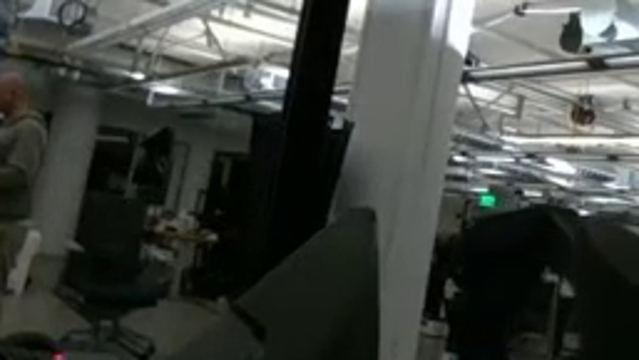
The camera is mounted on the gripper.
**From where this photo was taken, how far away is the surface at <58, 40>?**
about 5.00 meters

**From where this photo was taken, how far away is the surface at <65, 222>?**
about 4.78 meters

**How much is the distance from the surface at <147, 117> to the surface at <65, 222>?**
about 0.75 meters

